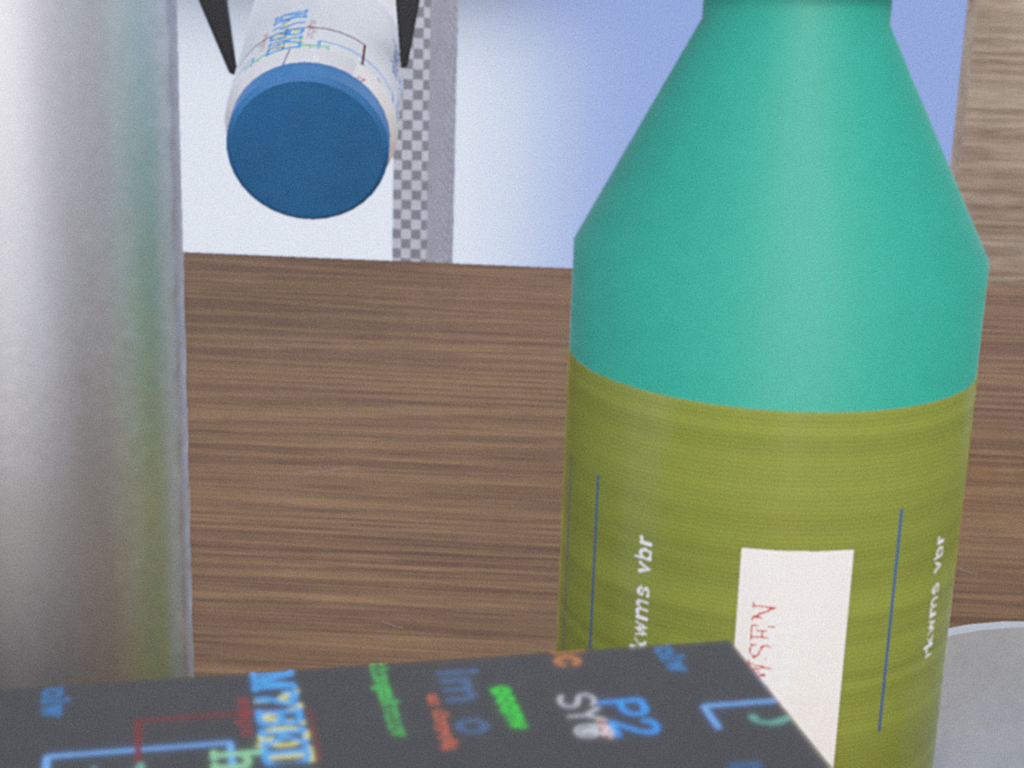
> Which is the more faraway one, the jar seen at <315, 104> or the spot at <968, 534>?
jar seen at <315, 104>
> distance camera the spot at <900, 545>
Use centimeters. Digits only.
22.5
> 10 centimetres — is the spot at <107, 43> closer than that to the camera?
No.
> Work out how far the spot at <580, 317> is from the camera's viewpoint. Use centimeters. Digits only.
23.5
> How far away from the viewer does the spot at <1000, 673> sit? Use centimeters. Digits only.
32.9
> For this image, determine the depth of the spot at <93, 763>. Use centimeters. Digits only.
12.3
